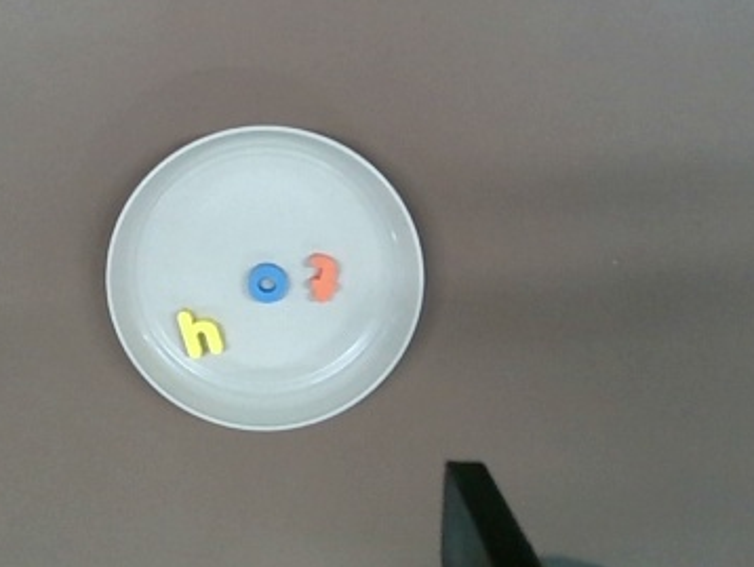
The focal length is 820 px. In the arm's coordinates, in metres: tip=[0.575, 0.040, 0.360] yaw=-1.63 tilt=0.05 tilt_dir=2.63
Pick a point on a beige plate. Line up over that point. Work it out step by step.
Beige plate: at (260, 190)
Spot straight below the gripper: (254, 184)
Gap right in the image ≈ 0.004 m
Gap up in the image ≈ -0.004 m
Image right, in the arm's axes = (cos(yaw), sin(yaw)) = (cos(-1.63), sin(-1.63)) = (-0.059, -0.998)
Image up, in the arm's axes = (-sin(yaw), cos(yaw)) = (0.998, -0.059)
Move = gap right * image right + gap up * image up = 0.004 * (-0.059, -0.998) + (-0.004) * (0.998, -0.059) = (-0.004, -0.004) m
New position = tip + move = (0.575, 0.040) + (-0.004, -0.004) = (0.571, 0.036) m
Length of the move = sqrt((-0.004)^2 + (-0.004)^2) = 0.006 m
Lined up already (within 0.02 m)? 0.006 < 0.02, so yes
